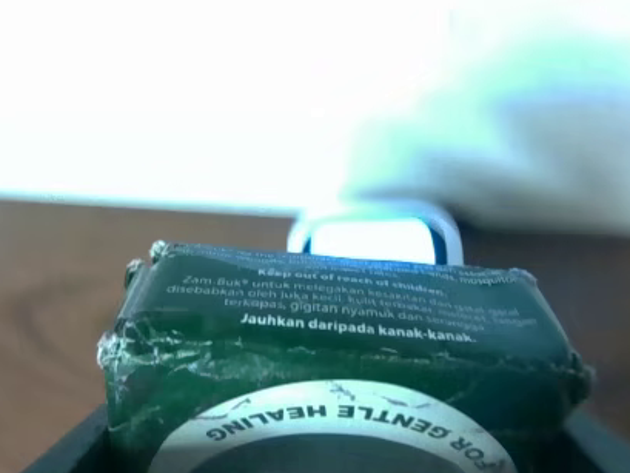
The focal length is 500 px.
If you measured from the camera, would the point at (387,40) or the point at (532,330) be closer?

The point at (532,330).

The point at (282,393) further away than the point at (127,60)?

No.

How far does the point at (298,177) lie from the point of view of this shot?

Approx. 31.5 centimetres.

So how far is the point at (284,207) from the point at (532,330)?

Approx. 28.9 centimetres.

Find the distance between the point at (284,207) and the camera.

Approx. 35.1 centimetres.

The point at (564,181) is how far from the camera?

Approx. 26.5 centimetres.

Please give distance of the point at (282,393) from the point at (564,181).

Approx. 24.9 centimetres.

